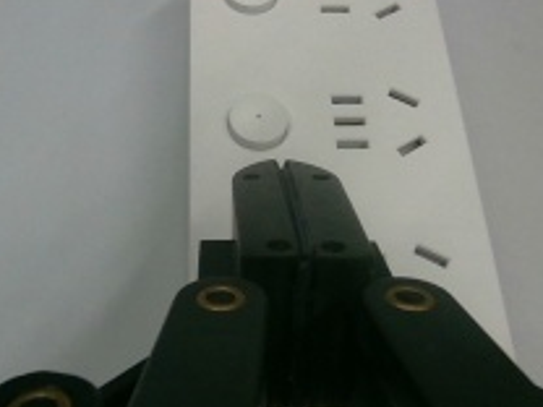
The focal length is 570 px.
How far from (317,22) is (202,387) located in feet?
0.394

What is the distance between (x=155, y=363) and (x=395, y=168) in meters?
0.091

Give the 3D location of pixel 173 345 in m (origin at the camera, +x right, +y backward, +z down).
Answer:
(-0.012, -0.066, 0.017)

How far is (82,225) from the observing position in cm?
15.6

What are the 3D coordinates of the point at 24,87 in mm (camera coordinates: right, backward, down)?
(-77, -175, -36)

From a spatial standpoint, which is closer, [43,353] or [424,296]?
[424,296]

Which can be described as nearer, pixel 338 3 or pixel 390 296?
pixel 390 296

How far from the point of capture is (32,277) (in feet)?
0.486

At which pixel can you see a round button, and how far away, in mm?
(259, 123), 139 mm

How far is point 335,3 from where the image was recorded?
16.0cm

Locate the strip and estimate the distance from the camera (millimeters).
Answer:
(340, 53), 153 millimeters

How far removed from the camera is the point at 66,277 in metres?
0.149

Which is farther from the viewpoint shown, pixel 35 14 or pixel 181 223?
pixel 35 14

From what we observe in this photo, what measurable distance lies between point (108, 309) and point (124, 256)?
0.015 metres

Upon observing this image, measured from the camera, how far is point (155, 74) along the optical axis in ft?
0.594

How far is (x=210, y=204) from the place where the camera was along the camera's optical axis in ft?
0.425

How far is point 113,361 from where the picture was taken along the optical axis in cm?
14.0

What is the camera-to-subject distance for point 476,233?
0.435 feet
